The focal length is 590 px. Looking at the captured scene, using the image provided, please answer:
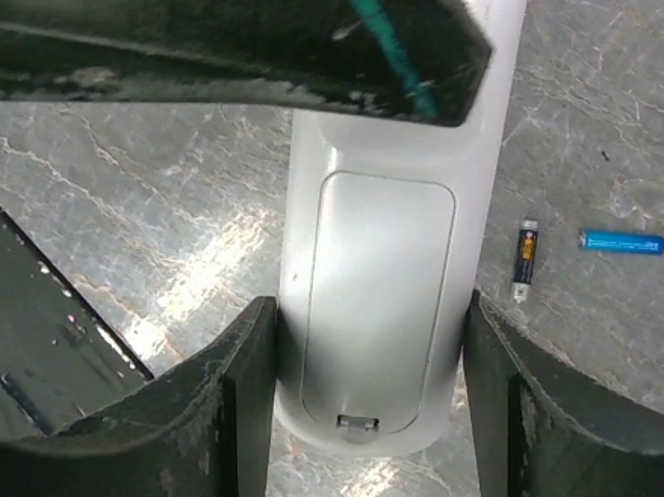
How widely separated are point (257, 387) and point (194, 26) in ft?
0.22

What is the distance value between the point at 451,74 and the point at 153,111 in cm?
29.4

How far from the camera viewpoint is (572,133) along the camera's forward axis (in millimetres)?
308

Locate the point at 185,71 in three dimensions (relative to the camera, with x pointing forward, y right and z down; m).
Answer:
(0.071, -0.017, -0.021)

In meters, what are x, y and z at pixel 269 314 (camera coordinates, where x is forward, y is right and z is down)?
(0.134, -0.014, 0.015)

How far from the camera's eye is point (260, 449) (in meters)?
0.12

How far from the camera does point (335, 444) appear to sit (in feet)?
0.46

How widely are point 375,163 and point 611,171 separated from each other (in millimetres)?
236

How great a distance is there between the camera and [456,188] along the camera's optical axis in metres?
0.12

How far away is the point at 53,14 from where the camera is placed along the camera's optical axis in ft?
0.22

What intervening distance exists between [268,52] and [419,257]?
6.3cm

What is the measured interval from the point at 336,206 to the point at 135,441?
6.6 cm

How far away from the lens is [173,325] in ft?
1.09

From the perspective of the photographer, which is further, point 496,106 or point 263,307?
point 263,307

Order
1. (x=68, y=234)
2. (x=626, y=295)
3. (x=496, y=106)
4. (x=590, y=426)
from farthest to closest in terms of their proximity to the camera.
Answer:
(x=68, y=234)
(x=626, y=295)
(x=496, y=106)
(x=590, y=426)

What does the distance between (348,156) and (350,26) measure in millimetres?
47

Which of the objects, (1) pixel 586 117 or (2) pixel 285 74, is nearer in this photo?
(2) pixel 285 74

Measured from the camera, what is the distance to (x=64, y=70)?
6.7cm

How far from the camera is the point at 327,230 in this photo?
12.3 centimetres

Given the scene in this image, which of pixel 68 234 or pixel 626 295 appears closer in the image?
pixel 626 295

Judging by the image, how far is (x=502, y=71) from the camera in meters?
0.11

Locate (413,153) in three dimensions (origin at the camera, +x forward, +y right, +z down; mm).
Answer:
(115, 16, -19)

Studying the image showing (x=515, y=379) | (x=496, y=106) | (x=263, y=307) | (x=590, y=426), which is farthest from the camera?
(x=263, y=307)
